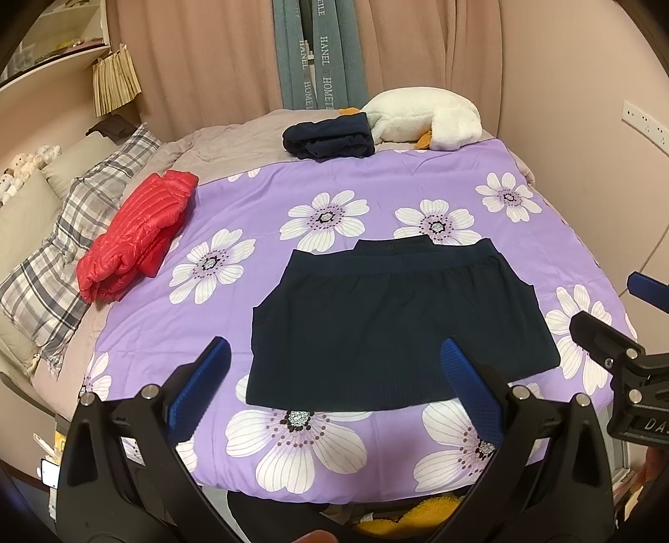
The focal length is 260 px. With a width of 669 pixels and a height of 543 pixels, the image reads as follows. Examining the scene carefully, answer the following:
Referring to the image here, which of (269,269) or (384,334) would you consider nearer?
(384,334)

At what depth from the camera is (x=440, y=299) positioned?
1.471ft

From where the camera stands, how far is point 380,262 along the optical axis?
0.523 meters

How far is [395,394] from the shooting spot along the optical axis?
349mm

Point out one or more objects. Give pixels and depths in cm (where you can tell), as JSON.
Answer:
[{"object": "folded red puffer jacket", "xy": [133, 233], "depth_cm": 57.9}, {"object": "purple flowered bedspread", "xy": [334, 200], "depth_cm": 75.3}, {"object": "dark navy garment", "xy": [389, 322], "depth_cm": 43.2}, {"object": "plaid pillow", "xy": [62, 258]}, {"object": "white plush goose", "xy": [422, 117], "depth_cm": 77.2}]

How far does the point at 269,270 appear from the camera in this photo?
0.585 m

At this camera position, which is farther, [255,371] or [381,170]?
[381,170]

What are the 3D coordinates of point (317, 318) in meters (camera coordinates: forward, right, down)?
(0.462, -0.032, 0.095)

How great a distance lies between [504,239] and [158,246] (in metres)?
0.973

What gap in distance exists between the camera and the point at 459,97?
762 mm

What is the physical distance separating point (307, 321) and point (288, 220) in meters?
0.350

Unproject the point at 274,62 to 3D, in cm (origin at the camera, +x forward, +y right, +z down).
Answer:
(103.6, -32.2, -108.8)

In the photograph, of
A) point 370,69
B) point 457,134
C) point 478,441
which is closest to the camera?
point 478,441

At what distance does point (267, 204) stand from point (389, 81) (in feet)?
3.517

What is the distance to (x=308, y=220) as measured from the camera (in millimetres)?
700

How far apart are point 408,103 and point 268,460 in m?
1.074

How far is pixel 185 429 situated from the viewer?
62mm

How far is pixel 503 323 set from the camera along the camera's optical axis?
388mm
